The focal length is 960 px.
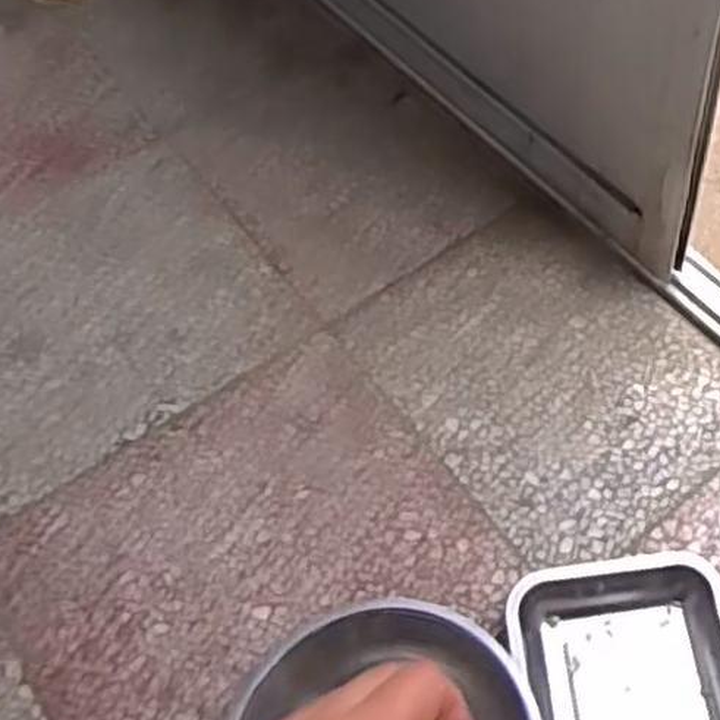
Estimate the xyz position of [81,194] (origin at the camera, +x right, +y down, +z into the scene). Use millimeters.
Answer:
(-348, -215, 1267)

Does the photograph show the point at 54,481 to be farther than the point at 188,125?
No

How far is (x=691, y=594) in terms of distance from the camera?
862 millimetres

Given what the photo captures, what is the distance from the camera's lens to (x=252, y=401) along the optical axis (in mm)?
1059

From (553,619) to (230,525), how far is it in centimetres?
32.1

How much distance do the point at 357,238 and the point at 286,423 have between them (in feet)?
0.847

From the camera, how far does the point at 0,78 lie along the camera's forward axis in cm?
143.7

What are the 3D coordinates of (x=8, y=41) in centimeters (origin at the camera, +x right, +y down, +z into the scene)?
(-52.7, -48.7, 149.7)

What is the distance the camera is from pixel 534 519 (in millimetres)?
942

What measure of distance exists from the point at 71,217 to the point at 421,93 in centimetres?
47.8

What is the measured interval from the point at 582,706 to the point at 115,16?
1224 mm

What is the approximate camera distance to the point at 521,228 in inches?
44.93

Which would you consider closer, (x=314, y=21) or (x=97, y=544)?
(x=97, y=544)

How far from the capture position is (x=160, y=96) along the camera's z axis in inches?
54.64

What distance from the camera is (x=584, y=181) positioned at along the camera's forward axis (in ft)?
3.606

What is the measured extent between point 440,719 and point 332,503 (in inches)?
23.87

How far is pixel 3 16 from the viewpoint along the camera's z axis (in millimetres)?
1534

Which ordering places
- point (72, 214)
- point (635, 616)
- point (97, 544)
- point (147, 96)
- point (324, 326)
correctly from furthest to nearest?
point (147, 96) → point (72, 214) → point (324, 326) → point (97, 544) → point (635, 616)

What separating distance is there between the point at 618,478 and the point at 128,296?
59.3 cm

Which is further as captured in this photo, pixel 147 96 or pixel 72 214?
pixel 147 96

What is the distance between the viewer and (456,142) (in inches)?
48.33

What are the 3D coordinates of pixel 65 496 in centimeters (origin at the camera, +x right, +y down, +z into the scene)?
(-28.4, 12.8, 103.4)

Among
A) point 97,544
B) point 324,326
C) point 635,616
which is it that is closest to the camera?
point 635,616
